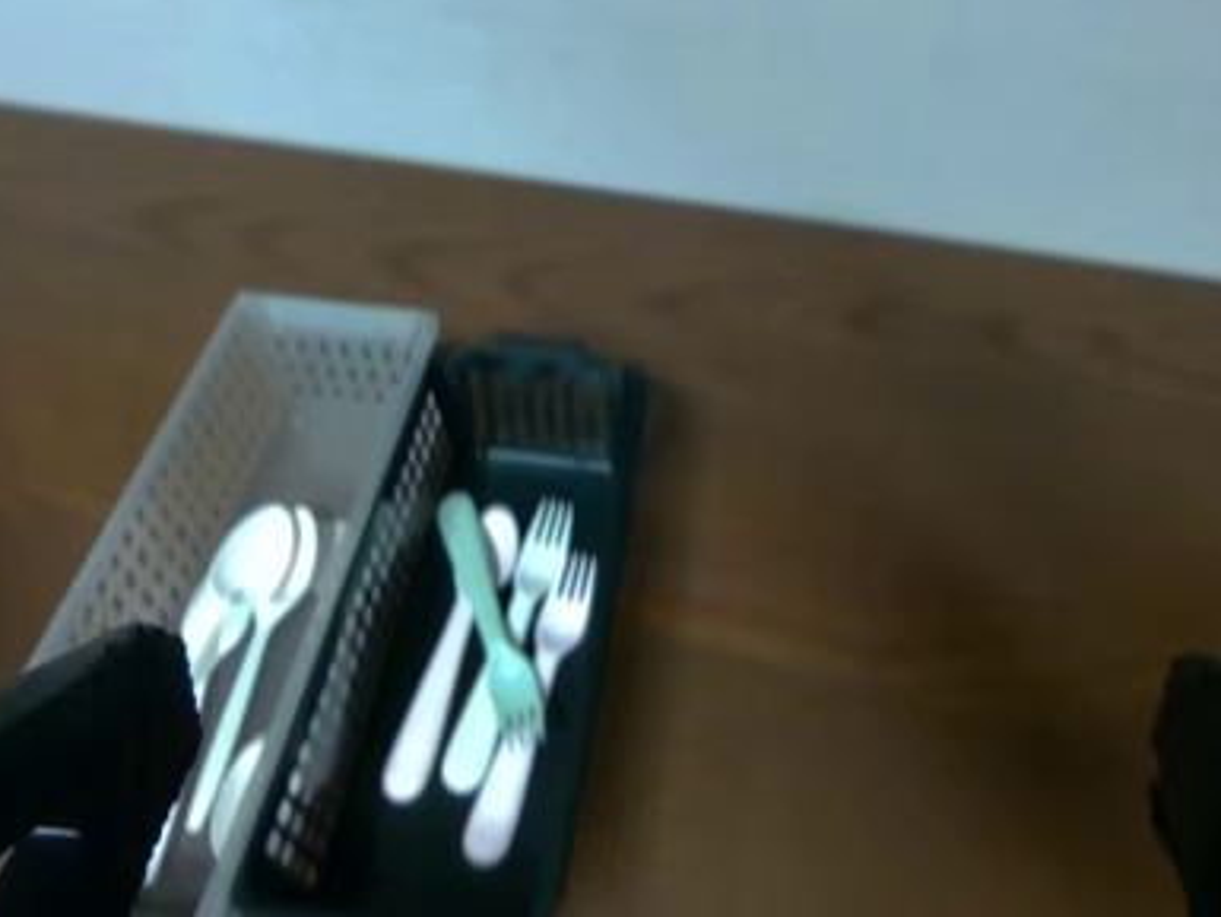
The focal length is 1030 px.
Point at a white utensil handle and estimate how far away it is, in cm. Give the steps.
Pixel: (410, 759)
Edge pixels: (395, 802), (469, 610)
Size in the image = √((469 - 395)² + (802 - 610)²) = 206 px
Actual size ≈ 10.0 cm
Distance from the camera = focal length · actual size / size in the image = 1030 · 10.0 / 206 = 50.0 cm
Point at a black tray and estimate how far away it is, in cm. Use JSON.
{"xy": [537, 407], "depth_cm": 59.3}
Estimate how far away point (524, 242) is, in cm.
75.8
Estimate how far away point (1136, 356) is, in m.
0.685
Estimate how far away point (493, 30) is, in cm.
70.0
